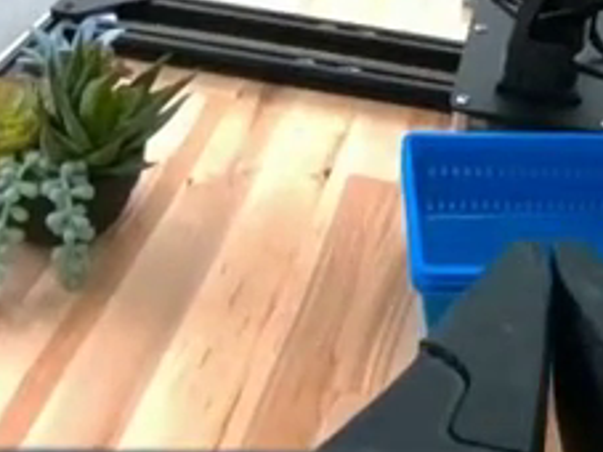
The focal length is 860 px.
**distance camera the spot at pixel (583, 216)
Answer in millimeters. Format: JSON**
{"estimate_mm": 509}

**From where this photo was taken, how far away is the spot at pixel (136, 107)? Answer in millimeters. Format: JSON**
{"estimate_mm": 487}

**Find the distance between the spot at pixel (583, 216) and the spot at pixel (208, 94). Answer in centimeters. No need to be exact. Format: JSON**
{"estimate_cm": 29}

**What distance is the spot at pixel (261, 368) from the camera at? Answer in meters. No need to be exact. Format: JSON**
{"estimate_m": 0.47}

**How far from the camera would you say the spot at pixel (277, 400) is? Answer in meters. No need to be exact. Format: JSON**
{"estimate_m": 0.46}

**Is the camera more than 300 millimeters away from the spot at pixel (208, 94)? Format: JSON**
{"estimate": true}

